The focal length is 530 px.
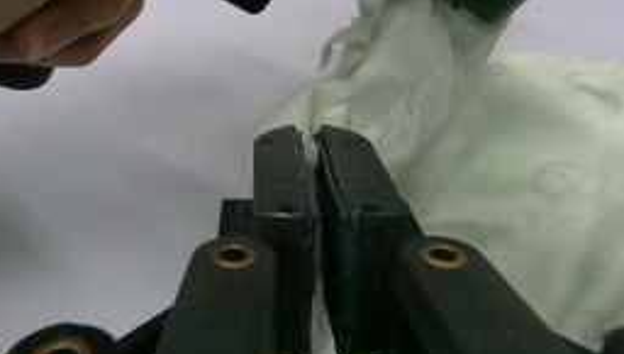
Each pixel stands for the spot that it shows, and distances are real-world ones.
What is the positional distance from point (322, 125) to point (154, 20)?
159 millimetres

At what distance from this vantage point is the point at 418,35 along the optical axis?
0.14 meters

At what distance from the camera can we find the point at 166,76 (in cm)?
22.5

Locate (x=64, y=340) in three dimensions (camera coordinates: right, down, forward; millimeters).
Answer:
(-32, 21, 68)

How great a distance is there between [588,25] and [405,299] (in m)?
0.17

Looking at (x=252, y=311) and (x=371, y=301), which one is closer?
(x=252, y=311)

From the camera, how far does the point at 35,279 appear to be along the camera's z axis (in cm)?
17.7

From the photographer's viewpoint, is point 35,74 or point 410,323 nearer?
point 410,323

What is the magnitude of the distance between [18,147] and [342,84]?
6.06 inches

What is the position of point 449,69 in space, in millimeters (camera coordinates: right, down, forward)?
(37, -29, 144)

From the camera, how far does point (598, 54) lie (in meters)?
0.20

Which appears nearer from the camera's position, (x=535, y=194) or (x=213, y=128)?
(x=535, y=194)

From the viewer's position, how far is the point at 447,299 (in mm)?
75

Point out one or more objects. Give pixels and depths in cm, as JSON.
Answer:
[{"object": "cloth", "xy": [527, 159], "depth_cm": 16.4}]

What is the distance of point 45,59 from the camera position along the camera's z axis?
0.358 ft

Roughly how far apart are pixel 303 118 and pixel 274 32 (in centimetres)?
10.6

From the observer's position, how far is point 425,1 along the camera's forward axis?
13.8cm

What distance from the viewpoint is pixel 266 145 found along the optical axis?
0.12m
